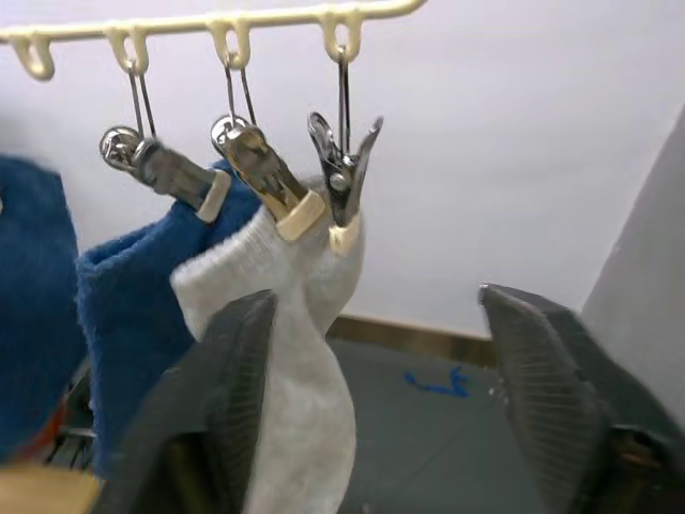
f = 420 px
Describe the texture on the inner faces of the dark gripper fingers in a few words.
Fine parallel ridges
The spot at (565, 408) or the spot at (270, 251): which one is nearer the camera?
The spot at (565, 408), I think.
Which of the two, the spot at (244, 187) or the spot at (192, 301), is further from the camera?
the spot at (244, 187)
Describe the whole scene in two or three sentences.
Blue and white fabric items, including a white sock, hang from metal clips on a cream-colored plastic rail in front of a plain white wall. Two dark, ridged gripper fingers reach in from the bottom of the view. Behind them is a grey surface with a small blue mark on it.
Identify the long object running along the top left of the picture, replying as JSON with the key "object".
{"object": "cream plastic hanging rail with loops"}
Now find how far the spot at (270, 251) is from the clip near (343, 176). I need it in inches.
Close to 1.9 in.
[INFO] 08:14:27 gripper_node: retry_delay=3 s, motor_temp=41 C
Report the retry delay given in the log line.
The retry delay is 3 s.
